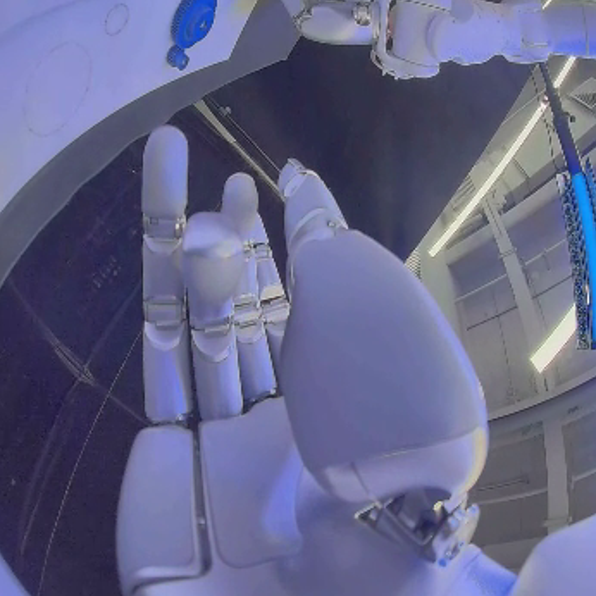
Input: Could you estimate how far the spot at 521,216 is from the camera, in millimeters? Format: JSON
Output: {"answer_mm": 2051}
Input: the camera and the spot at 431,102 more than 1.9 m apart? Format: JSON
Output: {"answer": false}
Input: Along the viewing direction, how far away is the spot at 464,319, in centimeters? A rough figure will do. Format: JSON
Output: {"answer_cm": 245}
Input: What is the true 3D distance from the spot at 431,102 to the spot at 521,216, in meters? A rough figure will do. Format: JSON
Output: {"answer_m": 2.49}
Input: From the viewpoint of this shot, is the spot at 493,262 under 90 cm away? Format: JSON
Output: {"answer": false}
